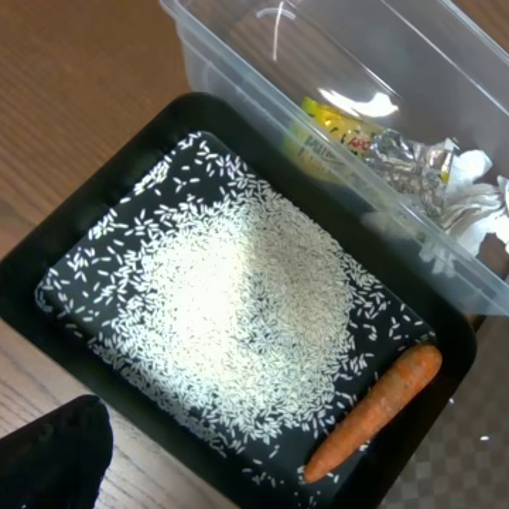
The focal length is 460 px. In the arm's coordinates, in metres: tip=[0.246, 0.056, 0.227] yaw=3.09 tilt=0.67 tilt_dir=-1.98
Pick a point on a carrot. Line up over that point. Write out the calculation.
Carrot: pixel (410, 373)
Going straight down, the gripper lands at: (231, 358)
Gap right in the picture ~ 0.122 m
Gap up in the picture ~ -0.010 m
Picture right, in the arm's axes = (cos(yaw), sin(yaw)) = (cos(3.09), sin(3.09)) = (-0.999, 0.052)
Picture up, in the arm's axes = (-sin(yaw), cos(yaw)) = (-0.052, -0.999)
Move = gap right * picture right + gap up * picture up = 0.122 * (-0.999, 0.052) + (-0.010) * (-0.052, -0.999) = (-0.121, 0.016) m
Target = tip + move = (0.246, 0.056) + (-0.121, 0.016) = (0.125, 0.072) m
Distance to move = sqrt((-0.121)**2 + 0.016**2) = 0.122 m
Lined up before moving (within 0.02 m)? 0.122 >= 0.02, so no
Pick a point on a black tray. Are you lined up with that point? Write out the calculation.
Black tray: pixel (197, 112)
Going straight down, the gripper lands at: (231, 358)
Gap right in the picture ~ -0.032 m
Gap up in the picture ~ 0.169 m
Picture right, in the arm's axes = (cos(yaw), sin(yaw)) = (cos(3.09), sin(3.09)) = (-0.999, 0.052)
Picture up, in the arm's axes = (-sin(yaw), cos(yaw)) = (-0.052, -0.999)
Move = gap right * picture right + gap up * picture up = -0.032 * (-0.999, 0.052) + 0.169 * (-0.052, -0.999) = (0.023, -0.170) m
Target = tip + move = (0.246, 0.056) + (0.023, -0.170) = (0.269, -0.114) m
Distance to move = sqrt(0.023**2 + (-0.170)**2) = 0.172 m
Lined up (within 0.02 m)? 0.172 >= 0.02, so no
